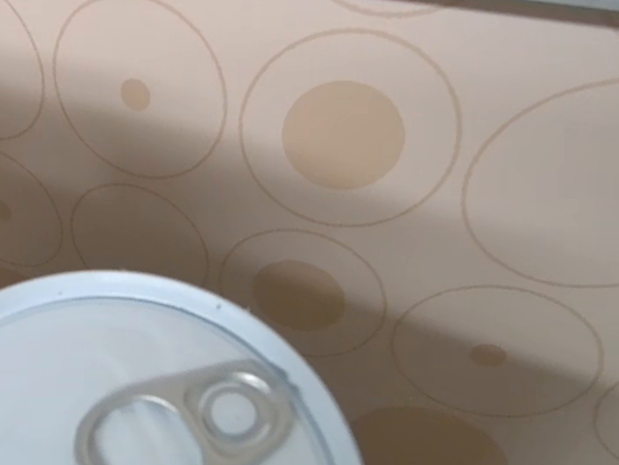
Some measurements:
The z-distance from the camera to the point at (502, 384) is 40.3 cm.
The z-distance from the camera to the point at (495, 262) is 35.4 cm.
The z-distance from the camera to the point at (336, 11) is 29.0 cm.
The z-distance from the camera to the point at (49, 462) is 7.4 cm.
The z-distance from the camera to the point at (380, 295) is 38.1 cm.
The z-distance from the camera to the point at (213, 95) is 32.1 cm.
